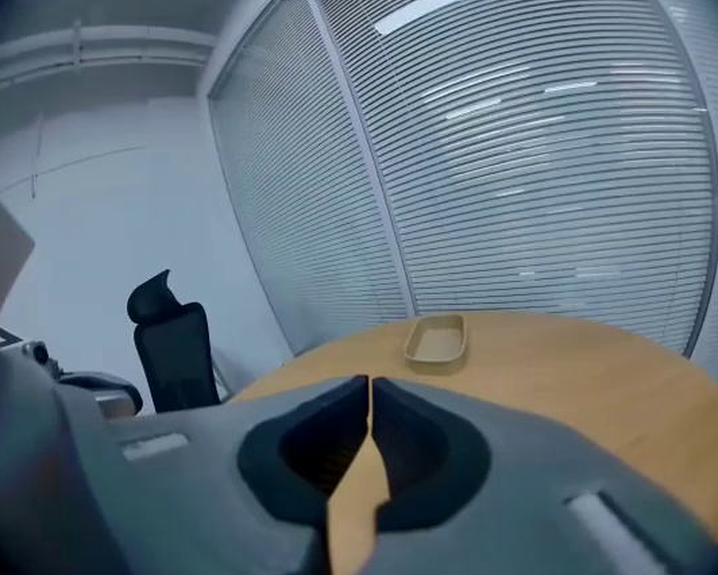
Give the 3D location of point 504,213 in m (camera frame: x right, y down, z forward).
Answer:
(0.425, -0.213, 0.500)

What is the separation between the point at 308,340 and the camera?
141.0 cm

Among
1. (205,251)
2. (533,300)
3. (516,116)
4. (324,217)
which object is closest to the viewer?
(516,116)

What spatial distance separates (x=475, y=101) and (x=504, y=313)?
0.61m

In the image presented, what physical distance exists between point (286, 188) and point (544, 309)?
1197mm

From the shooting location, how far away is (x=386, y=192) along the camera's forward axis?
668 millimetres

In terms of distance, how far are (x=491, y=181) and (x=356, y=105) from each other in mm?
530

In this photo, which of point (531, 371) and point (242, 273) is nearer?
point (531, 371)

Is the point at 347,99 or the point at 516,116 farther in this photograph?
the point at 347,99

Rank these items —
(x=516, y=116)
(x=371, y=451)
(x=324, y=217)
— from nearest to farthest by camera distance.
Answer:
1. (x=371, y=451)
2. (x=516, y=116)
3. (x=324, y=217)

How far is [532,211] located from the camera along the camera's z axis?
0.45 meters

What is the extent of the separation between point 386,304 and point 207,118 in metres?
1.97

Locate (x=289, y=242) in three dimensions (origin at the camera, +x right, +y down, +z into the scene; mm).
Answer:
(-387, -250, 1087)

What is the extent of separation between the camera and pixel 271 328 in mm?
1536

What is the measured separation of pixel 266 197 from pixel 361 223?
0.66m

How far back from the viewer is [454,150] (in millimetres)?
502

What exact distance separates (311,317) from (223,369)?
806mm

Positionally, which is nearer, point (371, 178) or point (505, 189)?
point (505, 189)

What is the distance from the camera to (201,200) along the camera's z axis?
3.891ft

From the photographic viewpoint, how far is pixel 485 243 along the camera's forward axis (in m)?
0.56

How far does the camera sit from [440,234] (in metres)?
0.63

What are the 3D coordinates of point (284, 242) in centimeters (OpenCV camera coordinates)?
(-43.1, -25.8, 111.7)

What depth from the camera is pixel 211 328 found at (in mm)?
1255
